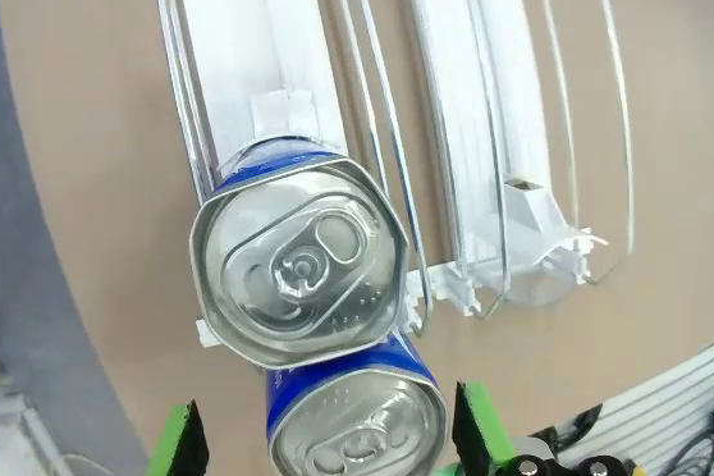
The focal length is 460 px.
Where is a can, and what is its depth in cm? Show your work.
Location: (357, 420)
Endpoints: (269, 451), (443, 401)
Apparent size = √((443 - 269)² + (451 - 401)²) = 181 px
Real size ≈ 5.0 cm
Distance from the camera = focal length × real size / apparent size = 460 × 5.0 / 181 = 12.7 cm
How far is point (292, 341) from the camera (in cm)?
11.0
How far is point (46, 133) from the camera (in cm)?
21.5
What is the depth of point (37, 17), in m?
0.193
